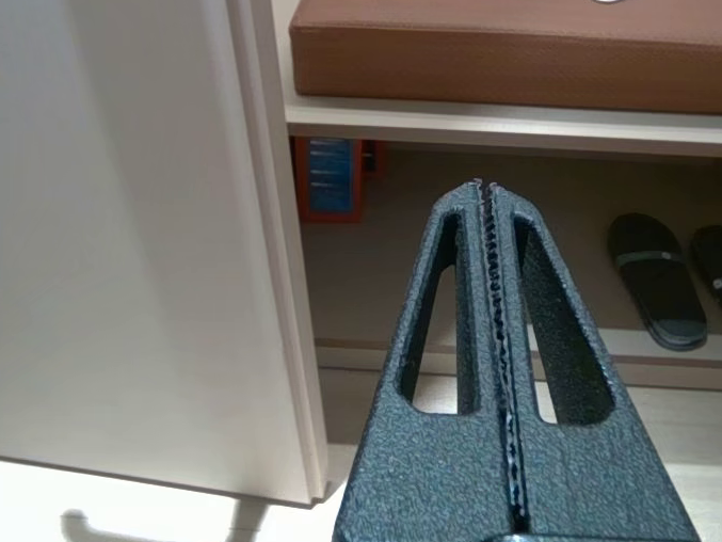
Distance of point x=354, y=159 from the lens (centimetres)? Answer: 114.0 centimetres
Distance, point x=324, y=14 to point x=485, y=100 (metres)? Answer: 0.200 metres
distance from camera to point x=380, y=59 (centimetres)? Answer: 74.2 centimetres
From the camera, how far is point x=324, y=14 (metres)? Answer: 0.741 metres
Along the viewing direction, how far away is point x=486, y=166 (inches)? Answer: 48.9 inches
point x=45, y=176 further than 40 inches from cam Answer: No
